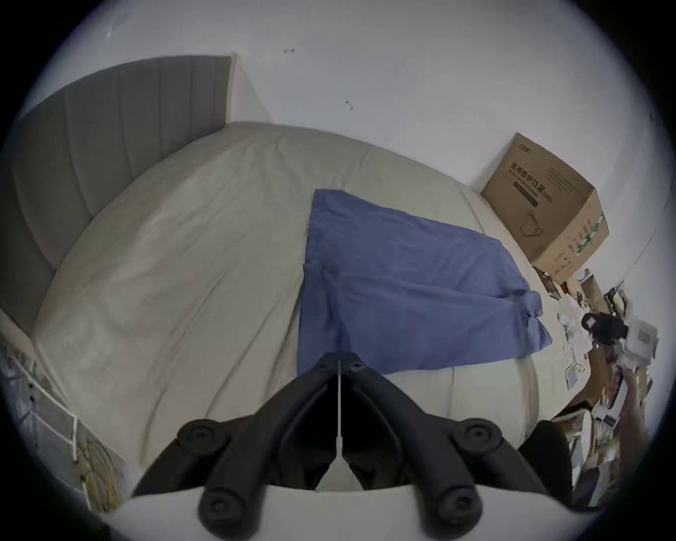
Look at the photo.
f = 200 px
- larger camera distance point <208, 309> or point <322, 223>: point <322, 223>
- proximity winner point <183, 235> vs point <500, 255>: point <183, 235>
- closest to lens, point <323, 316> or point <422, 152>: point <323, 316>
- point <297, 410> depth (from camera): 6.1 cm
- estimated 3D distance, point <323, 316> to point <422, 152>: 106.3 cm
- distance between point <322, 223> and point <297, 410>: 33.0 cm
